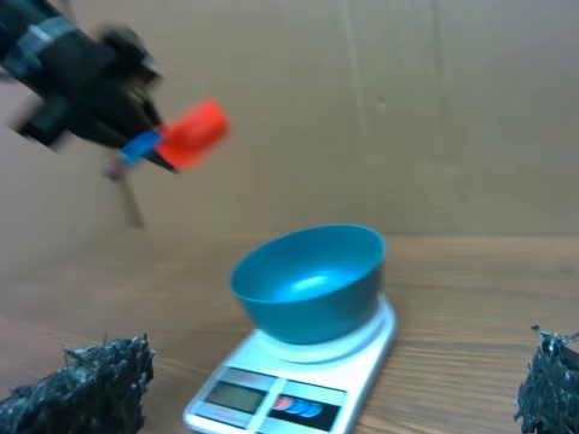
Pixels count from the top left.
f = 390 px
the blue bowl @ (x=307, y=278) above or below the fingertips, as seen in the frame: above
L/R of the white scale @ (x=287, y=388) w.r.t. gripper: left
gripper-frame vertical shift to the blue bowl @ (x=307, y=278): down: 19.9 cm
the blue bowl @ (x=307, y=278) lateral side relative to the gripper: left
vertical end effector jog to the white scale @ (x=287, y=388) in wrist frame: down: 21.8 cm
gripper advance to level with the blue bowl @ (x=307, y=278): 33.6 cm
